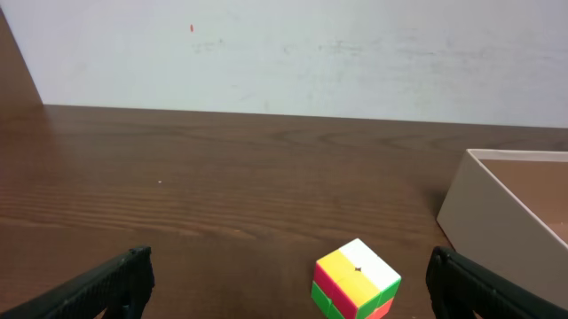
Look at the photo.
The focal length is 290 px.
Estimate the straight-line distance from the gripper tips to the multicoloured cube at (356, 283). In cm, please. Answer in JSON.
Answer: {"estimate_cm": 14.7}
